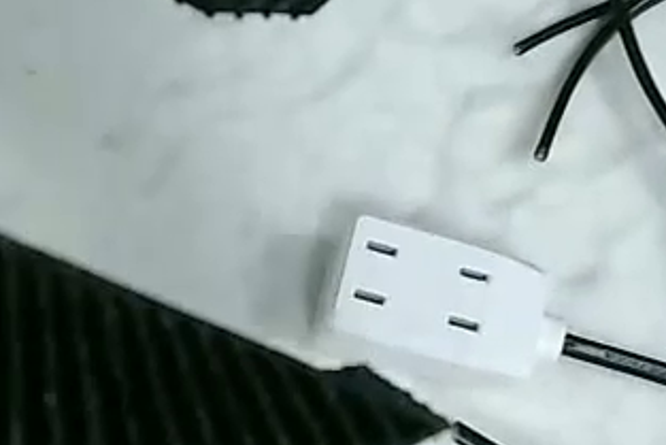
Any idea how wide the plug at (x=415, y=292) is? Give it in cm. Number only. 3.1
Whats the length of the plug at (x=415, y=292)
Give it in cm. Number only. 5.6
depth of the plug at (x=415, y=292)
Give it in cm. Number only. 23.5
